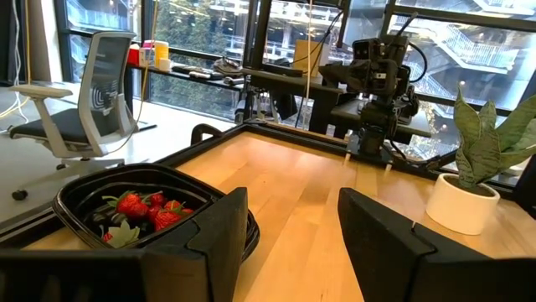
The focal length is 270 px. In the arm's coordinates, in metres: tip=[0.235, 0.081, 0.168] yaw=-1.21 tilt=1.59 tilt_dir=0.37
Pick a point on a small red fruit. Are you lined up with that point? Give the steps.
Small red fruit: at (157, 198)
Going straight down, the gripper lands: below the picture
Offset right in the picture ≈ -0.143 m
Offset up in the picture ≈ 0.233 m
Picture right, in the arm's axes = (cos(yaw), sin(yaw)) = (cos(-1.21), sin(-1.21)) = (0.353, -0.936)
Picture up, in the arm's axes = (-sin(yaw), cos(yaw)) = (0.936, 0.353)
Move = offset right × picture right + offset up × picture up = -0.143 × (0.353, -0.936) + 0.233 × (0.936, 0.353) = (0.168, 0.216) m
New position = tip + move = (0.235, 0.081) + (0.168, 0.216) = (0.403, 0.297) m
Length of the move = √(0.168² + 0.216²) = 0.274 m
Lined up (within 0.02 m)? 0.274 ≥ 0.02, so no
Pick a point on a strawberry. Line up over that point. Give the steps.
Strawberry: at (166, 218)
Going straight down, the gripper lands: below the picture
Offset right in the picture ≈ -0.115 m
Offset up in the picture ≈ 0.191 m
Picture right, in the arm's axes = (cos(yaw), sin(yaw)) = (cos(-1.21), sin(-1.21)) = (0.353, -0.936)
Picture up, in the arm's axes = (-sin(yaw), cos(yaw)) = (0.936, 0.353)
Move = offset right × picture right + offset up × picture up = -0.115 × (0.353, -0.936) + 0.191 × (0.936, 0.353) = (0.138, 0.175) m
New position = tip + move = (0.235, 0.081) + (0.138, 0.175) = (0.373, 0.256) m
Length of the move = √(0.138² + 0.175²) = 0.223 m
Lined up before the move (within 0.02 m)? 0.223 ≥ 0.02, so no
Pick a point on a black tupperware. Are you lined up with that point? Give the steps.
Black tupperware: at (142, 177)
Going straight down, the gripper lands: below the picture
Offset right in the picture ≈ -0.176 m
Offset up in the picture ≈ 0.260 m
Picture right, in the arm's axes = (cos(yaw), sin(yaw)) = (cos(-1.21), sin(-1.21)) = (0.353, -0.936)
Picture up, in the arm's axes = (-sin(yaw), cos(yaw)) = (0.936, 0.353)
Move = offset right × picture right + offset up × picture up = -0.176 × (0.353, -0.936) + 0.260 × (0.936, 0.353) = (0.181, 0.257) m
New position = tip + move = (0.235, 0.081) + (0.181, 0.257) = (0.416, 0.338) m
Length of the move = √(0.181² + 0.257²) = 0.314 m
Lined up (within 0.02 m)? 0.314 ≥ 0.02, so no
